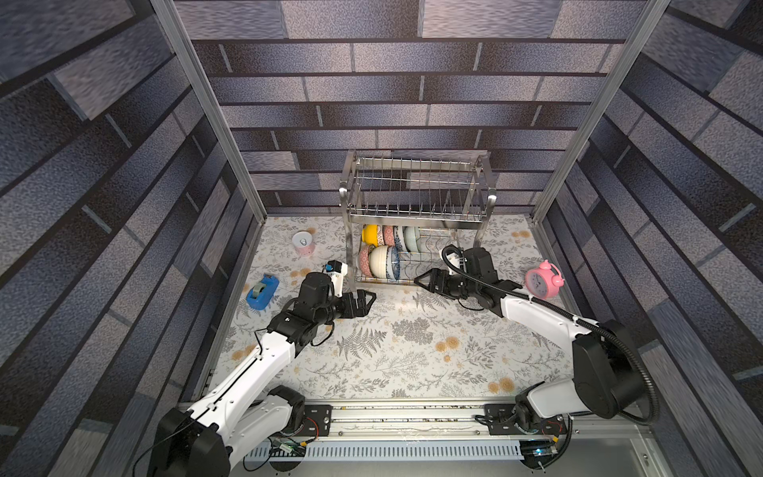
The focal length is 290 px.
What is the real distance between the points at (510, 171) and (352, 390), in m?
0.954
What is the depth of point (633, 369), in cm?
44.9
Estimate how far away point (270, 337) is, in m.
0.550
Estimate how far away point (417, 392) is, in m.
0.804
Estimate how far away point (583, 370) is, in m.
0.452
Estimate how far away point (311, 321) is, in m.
0.616
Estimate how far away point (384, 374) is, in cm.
83.3
